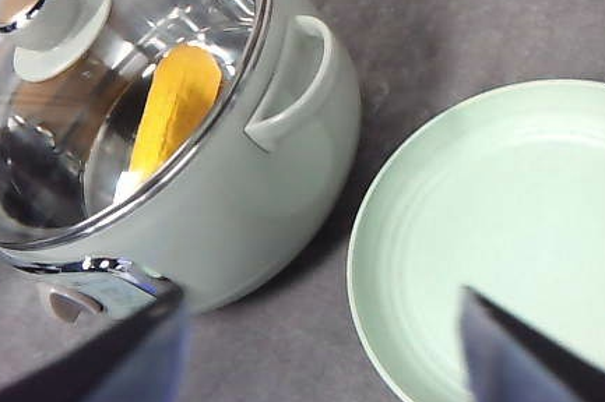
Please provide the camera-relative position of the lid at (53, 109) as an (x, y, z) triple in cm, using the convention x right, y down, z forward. -19.5, -5.2, 45.7
